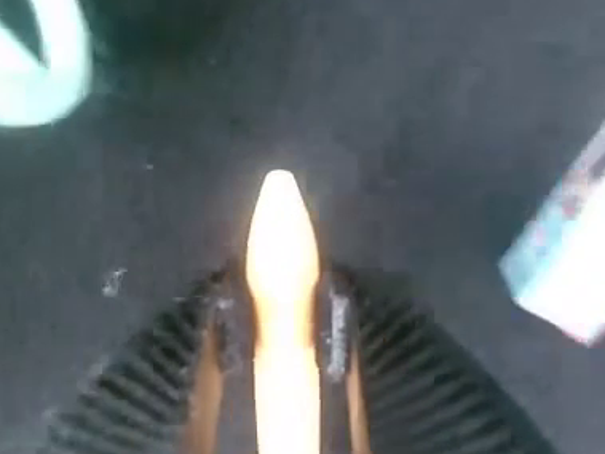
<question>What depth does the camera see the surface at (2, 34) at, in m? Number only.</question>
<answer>0.128</answer>
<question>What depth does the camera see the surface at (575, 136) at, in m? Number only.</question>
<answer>0.134</answer>
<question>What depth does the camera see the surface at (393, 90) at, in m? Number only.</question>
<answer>0.133</answer>
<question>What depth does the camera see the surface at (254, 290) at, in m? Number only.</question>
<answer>0.134</answer>
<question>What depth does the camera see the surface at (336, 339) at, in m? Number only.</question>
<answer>0.123</answer>
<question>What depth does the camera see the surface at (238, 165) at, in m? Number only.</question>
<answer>0.142</answer>
